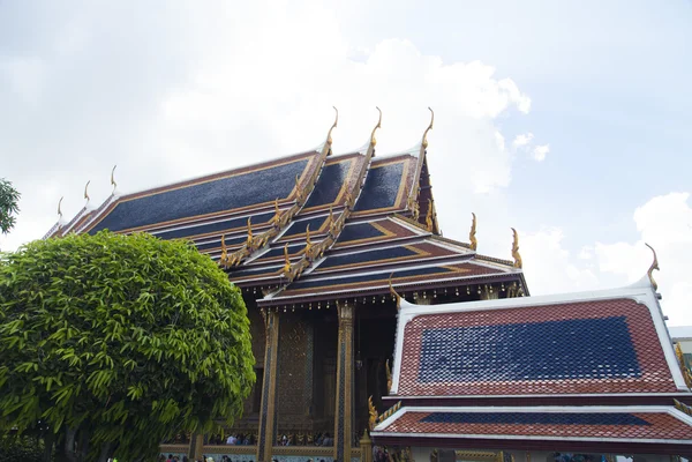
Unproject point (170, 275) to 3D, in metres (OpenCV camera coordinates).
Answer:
(-2.54, 0.64, 7.12)

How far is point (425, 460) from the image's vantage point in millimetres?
5543

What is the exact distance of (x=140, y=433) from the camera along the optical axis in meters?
6.39

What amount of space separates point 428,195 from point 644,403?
50.6 ft

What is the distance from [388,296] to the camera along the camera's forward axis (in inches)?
431

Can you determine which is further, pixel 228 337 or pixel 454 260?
pixel 454 260

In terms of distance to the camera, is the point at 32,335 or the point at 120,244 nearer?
the point at 32,335

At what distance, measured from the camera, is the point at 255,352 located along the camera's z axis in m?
13.4

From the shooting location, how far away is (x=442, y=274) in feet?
35.2

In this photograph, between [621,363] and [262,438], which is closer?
[621,363]

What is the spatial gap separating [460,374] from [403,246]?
6899 millimetres

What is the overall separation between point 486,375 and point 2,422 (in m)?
5.74

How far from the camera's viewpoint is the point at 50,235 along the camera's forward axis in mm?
22297

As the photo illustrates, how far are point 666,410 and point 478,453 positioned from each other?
4.92 metres

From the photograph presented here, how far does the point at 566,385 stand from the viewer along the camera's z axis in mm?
5391

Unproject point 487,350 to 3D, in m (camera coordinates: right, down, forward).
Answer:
(1.78, 1.51, 6.23)

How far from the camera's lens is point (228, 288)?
26.2 ft

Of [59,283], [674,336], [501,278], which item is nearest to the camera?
[59,283]

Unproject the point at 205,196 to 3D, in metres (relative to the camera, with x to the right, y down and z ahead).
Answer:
(-5.75, -1.40, 20.25)

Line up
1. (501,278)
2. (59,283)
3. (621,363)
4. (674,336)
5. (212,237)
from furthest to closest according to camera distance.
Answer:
1. (674,336)
2. (212,237)
3. (501,278)
4. (59,283)
5. (621,363)

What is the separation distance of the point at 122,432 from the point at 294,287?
6.41m

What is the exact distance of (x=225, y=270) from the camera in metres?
13.6

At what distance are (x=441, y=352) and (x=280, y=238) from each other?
384 inches
